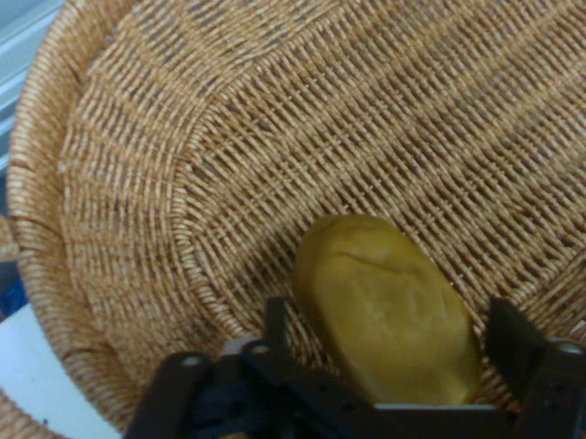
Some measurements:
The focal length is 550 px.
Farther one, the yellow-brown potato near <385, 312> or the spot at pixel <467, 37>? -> spot at pixel <467, 37>
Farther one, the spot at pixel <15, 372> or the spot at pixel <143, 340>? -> spot at pixel <15, 372>
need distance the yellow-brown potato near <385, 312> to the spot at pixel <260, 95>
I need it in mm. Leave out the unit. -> 140
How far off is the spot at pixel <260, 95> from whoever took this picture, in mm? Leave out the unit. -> 279
